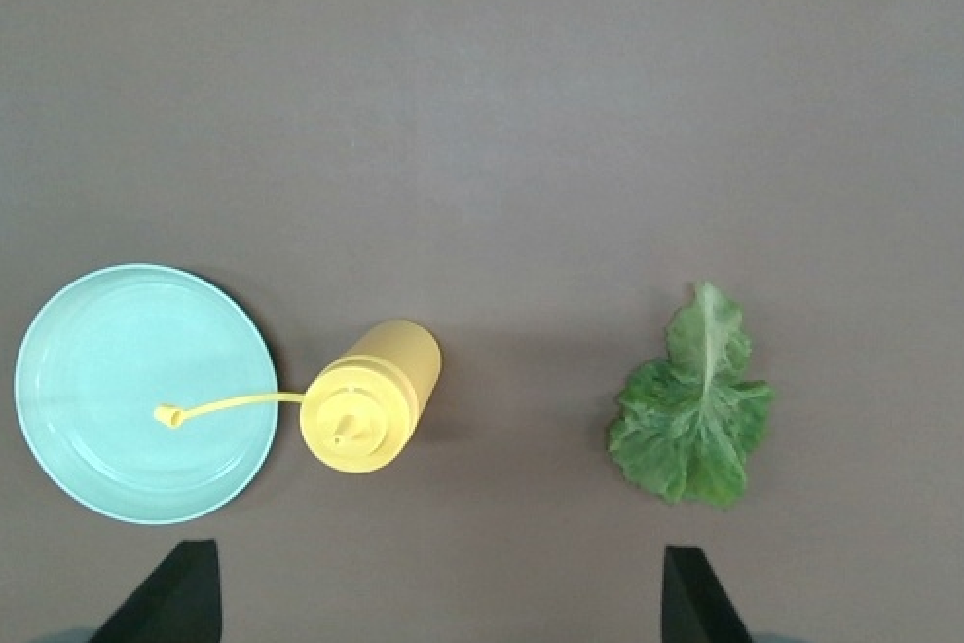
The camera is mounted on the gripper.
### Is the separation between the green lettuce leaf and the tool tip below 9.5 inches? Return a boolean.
False

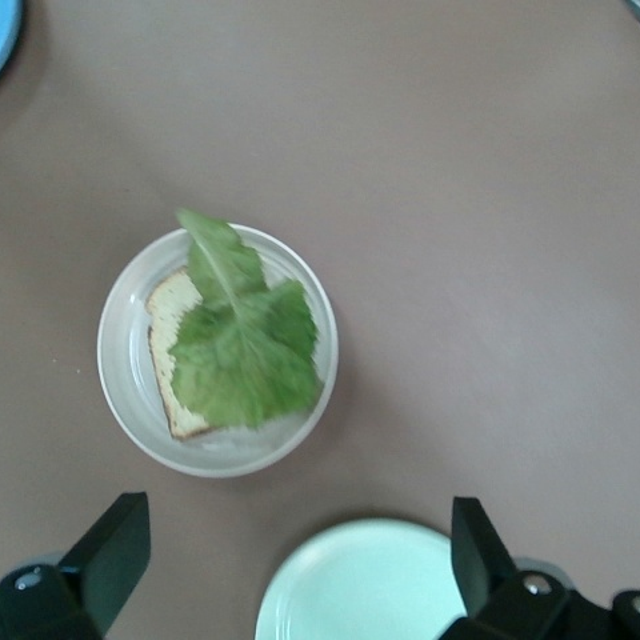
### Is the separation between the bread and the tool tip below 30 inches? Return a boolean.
True

